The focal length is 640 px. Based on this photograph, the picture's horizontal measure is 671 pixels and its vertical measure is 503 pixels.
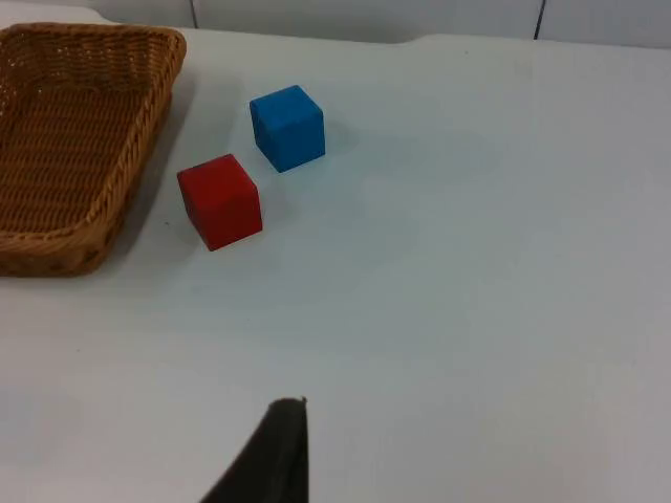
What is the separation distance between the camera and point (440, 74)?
2.206ft

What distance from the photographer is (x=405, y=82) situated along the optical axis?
66.6 cm

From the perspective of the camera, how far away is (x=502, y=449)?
40.4 cm

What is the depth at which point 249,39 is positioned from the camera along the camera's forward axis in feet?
2.384

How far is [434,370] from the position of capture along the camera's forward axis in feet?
1.452

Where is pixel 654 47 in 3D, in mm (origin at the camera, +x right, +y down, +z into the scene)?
(347, -241, 699)

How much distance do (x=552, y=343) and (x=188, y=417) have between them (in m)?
0.256

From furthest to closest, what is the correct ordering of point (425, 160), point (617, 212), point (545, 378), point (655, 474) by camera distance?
point (425, 160) → point (617, 212) → point (545, 378) → point (655, 474)

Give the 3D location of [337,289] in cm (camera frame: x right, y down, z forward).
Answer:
(0.2, 1.5, 49.1)

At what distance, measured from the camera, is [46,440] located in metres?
0.417

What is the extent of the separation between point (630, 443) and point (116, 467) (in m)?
0.322

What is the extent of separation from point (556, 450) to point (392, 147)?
0.312m

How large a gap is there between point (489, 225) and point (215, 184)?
0.738 ft

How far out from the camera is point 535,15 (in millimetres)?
694

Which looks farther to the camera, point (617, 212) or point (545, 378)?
point (617, 212)

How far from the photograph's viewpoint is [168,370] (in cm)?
44.8

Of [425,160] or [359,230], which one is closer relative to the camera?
[359,230]
